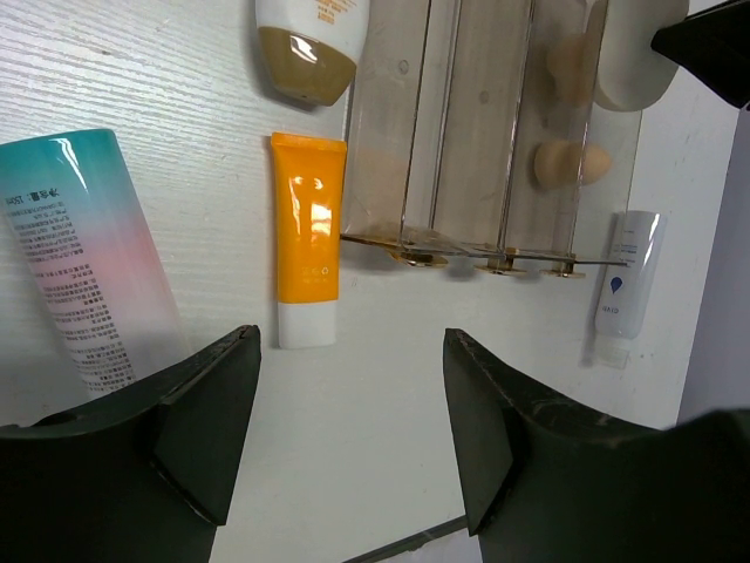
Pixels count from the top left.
Question: To make space for a caption beside the orange tube, away from the white bottle at (x=621, y=313), should the image be padded on the left or right edge?
(1) right
(2) left
Answer: (2)

Question: Which statement about distance from the camera is true: the white bottle at (x=621, y=313) is nearer or the orange tube is nearer?
(1) the orange tube is nearer
(2) the white bottle is nearer
Answer: (1)

Question: If the photo were rotated 90 degrees counterclockwise, would the orange tube appear below or above the white bottle at (x=621, y=313)?
(1) below
(2) above
Answer: (1)

Question: If a depth cutoff kept only the closer of the white bottle at (x=621, y=313) and the orange tube, would the white bottle at (x=621, y=313) be kept?
(1) no
(2) yes
Answer: (1)

